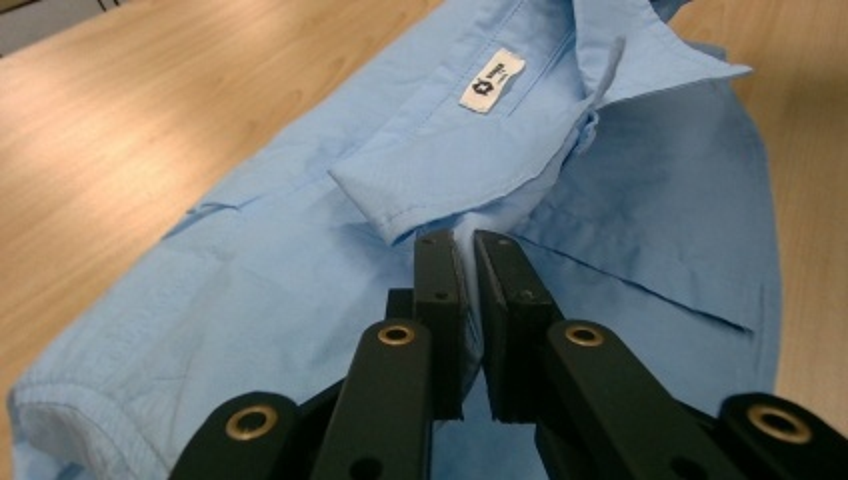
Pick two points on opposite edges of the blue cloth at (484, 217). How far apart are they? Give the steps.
Real size: about 33.8 cm
Endpoints: (142, 259), (767, 183)
Size in pixels = sqrt((767 - 142)^2 + (259 - 183)^2) = 630 px
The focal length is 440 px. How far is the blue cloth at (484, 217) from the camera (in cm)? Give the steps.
Depth = focal length * real size / size in pixels = 440 * 33.8 / 630 = 23.6 cm
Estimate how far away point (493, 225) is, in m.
0.131
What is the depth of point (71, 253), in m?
0.233
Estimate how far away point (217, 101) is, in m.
0.313
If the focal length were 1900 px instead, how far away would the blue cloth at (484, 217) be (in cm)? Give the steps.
Depth = focal length * real size / size in pixels = 1900 * 33.8 / 630 = 101.9 cm
